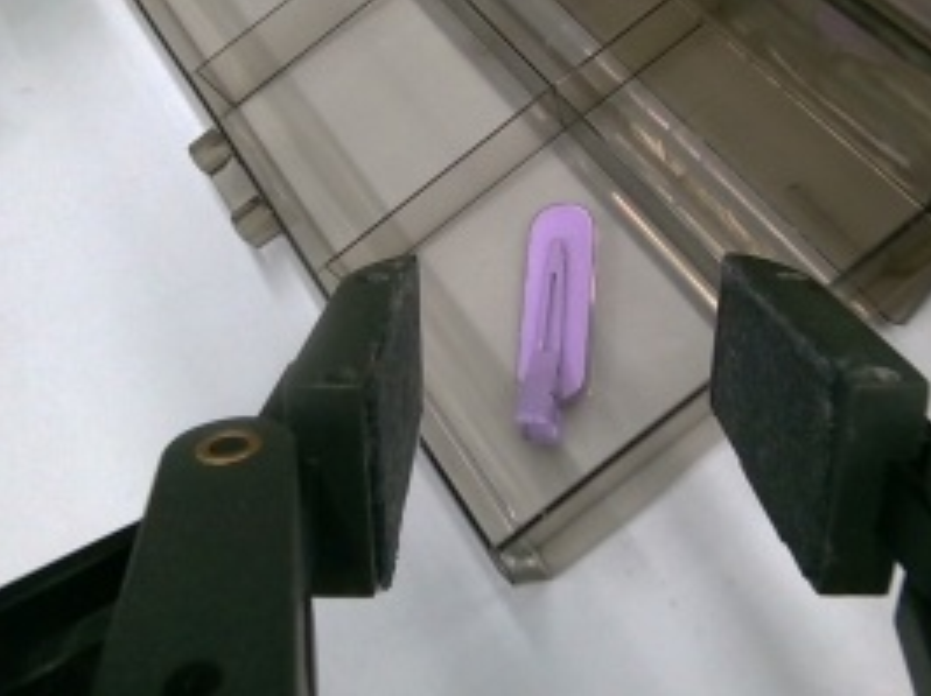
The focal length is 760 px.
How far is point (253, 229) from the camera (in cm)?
17.4
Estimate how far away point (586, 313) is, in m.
0.16
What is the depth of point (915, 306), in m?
0.14
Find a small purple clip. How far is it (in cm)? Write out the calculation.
Location: (551, 316)
Endpoints: (546, 443), (565, 206)
Apparent size = √((565 − 546)² + (443 − 206)²) = 238 px
True size ≈ 5.3 cm
Depth = focal length × true size ÷ apparent size = 760 × 5.3 ÷ 238 = 16.9 cm
